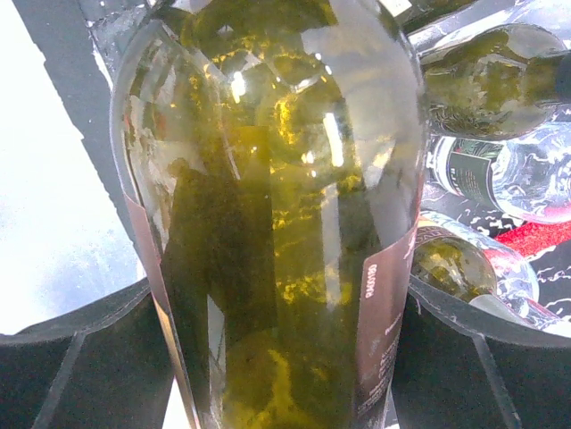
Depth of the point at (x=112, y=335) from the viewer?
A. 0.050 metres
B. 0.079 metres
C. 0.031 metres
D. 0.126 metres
B. 0.079 metres
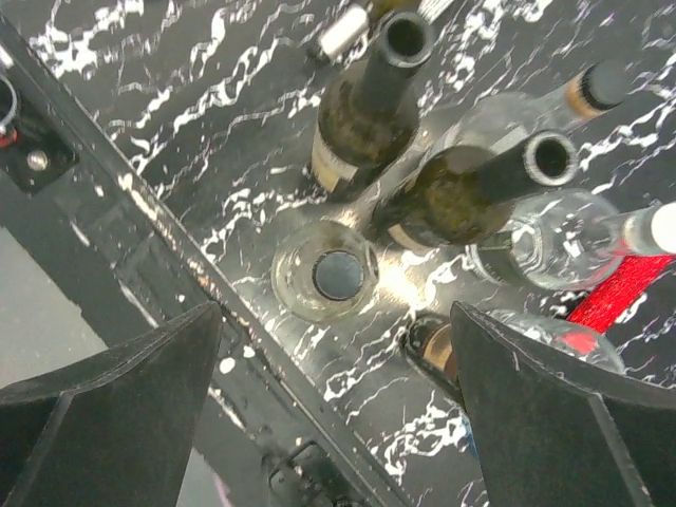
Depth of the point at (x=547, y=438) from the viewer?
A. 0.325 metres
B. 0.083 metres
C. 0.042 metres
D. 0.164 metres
B. 0.083 metres
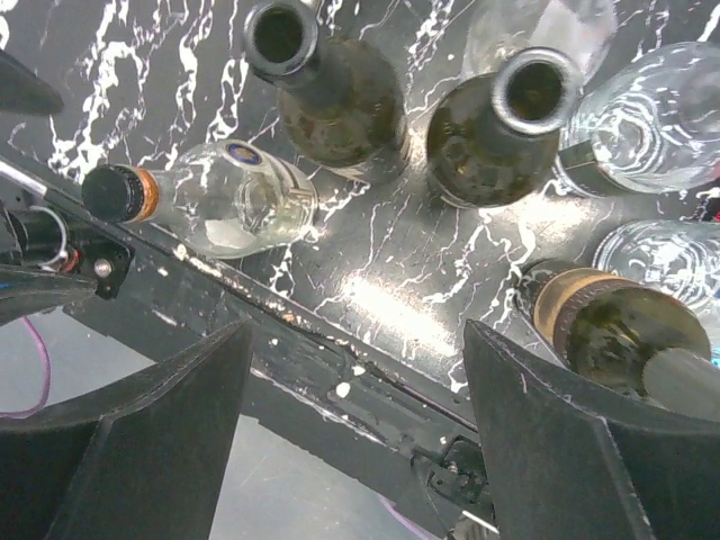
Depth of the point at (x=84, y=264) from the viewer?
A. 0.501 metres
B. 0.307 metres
A. 0.501 metres
